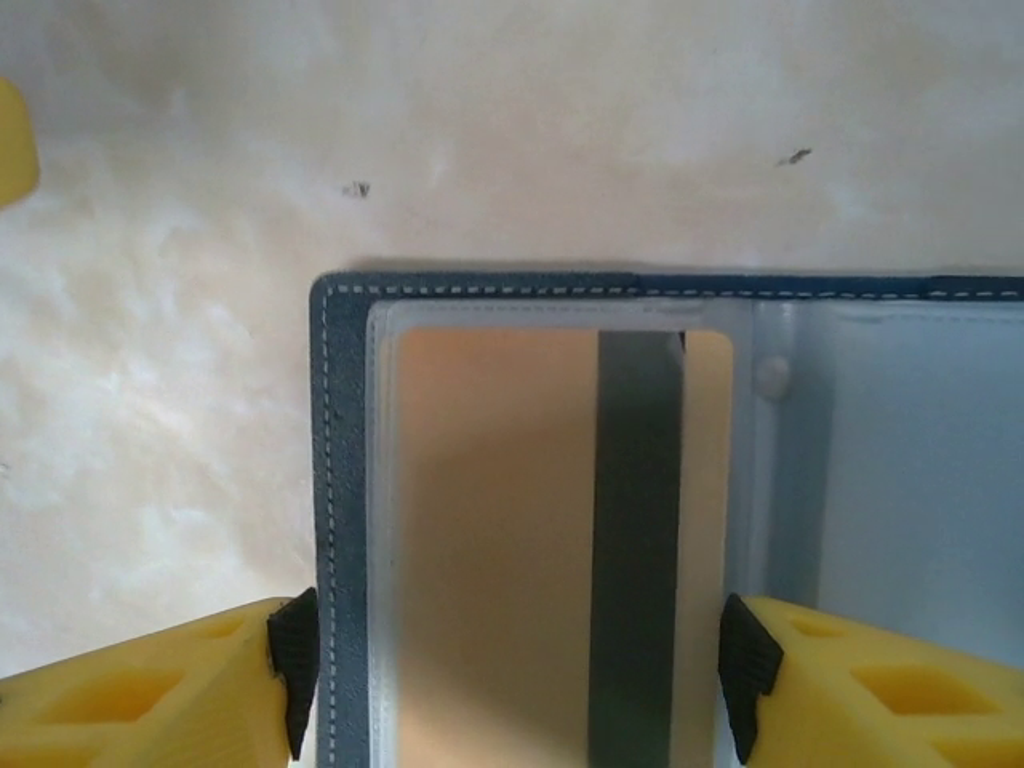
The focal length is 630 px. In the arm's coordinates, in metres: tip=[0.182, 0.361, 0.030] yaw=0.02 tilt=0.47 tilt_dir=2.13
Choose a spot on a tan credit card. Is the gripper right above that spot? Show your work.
Tan credit card: at (496, 544)
Where the gripper would land: (527, 610)
Gap right in the picture: about -0.005 m
Gap up in the picture: about 0.011 m
Picture right, in the arm's axes = (cos(yaw), sin(yaw)) = (cos(0.02), sin(0.02)) = (1.000, 0.020)
Picture up, in the arm's axes = (-sin(yaw), cos(yaw)) = (-0.020, 1.000)
Move = gap right * picture right + gap up * picture up = -0.005 * (1.000, 0.020) + 0.011 * (-0.020, 1.000) = (-0.005, 0.011) m
Goal = tip + move = (0.182, 0.361) + (-0.005, 0.011) = (0.177, 0.372) m
Distance to move = sqrt((-0.005)^2 + 0.011^2) = 0.012 m
Lined up (within 0.02 m)? 0.012 < 0.02, so yes
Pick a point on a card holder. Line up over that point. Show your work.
Card holder: at (330, 480)
Where the gripper would land: (527, 610)
Gap right in the picture: about -0.043 m
Gap up in the picture: about 0.017 m
Picture right, in the arm's axes = (cos(yaw), sin(yaw)) = (cos(0.02), sin(0.02)) = (1.000, 0.020)
Picture up, in the arm's axes = (-sin(yaw), cos(yaw)) = (-0.020, 1.000)
Move = gap right * picture right + gap up * picture up = -0.043 * (1.000, 0.020) + 0.017 * (-0.020, 1.000) = (-0.043, 0.016) m
Goal = tip + move = (0.182, 0.361) + (-0.043, 0.016) = (0.139, 0.377) m
Distance to move = sqrt((-0.043)^2 + 0.016^2) = 0.046 m
Lined up already (within 0.02 m)? 0.046 >= 0.02, so no
